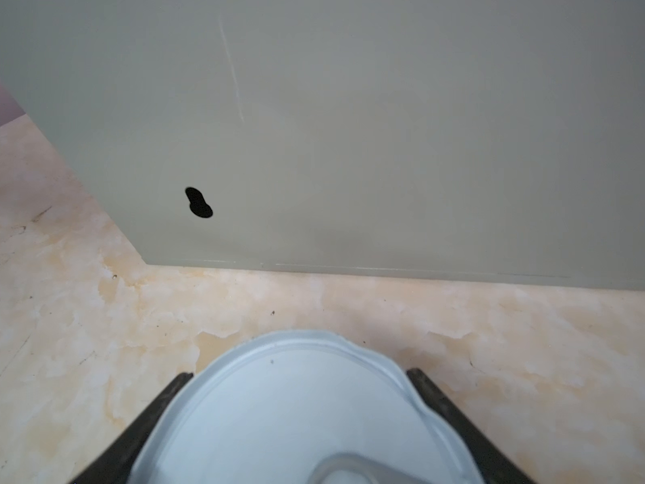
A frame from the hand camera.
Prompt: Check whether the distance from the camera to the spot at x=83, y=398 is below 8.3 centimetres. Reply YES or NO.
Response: NO

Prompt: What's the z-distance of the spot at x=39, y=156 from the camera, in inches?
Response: 12.8 inches

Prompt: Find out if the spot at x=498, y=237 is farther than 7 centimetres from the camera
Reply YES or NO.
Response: YES

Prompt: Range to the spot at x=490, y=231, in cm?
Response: 16.9 centimetres

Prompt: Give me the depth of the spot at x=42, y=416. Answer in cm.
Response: 15.2 centimetres

